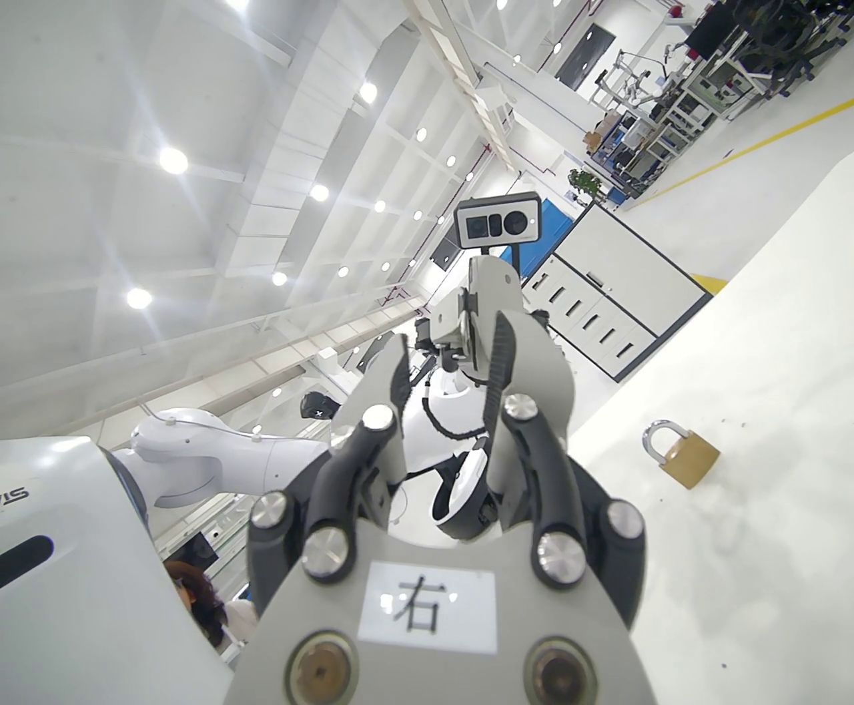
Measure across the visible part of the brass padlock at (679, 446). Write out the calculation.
Real size ≈ 4.3 cm
Opposite edges: (662, 469), (692, 430)
Size in pixels = √((692 - 662)² + (469 - 430)²) = 49 px
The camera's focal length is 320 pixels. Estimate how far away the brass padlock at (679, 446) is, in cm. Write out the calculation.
Depth = focal length × real size / size in pixels = 320 × 4.3 / 49 = 28.1 cm
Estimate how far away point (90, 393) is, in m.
3.292
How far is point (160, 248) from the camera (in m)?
3.155
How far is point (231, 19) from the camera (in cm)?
240.6
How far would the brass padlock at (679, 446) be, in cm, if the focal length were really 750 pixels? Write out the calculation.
Depth = focal length × real size / size in pixels = 750 × 4.3 / 49 = 65.8 cm
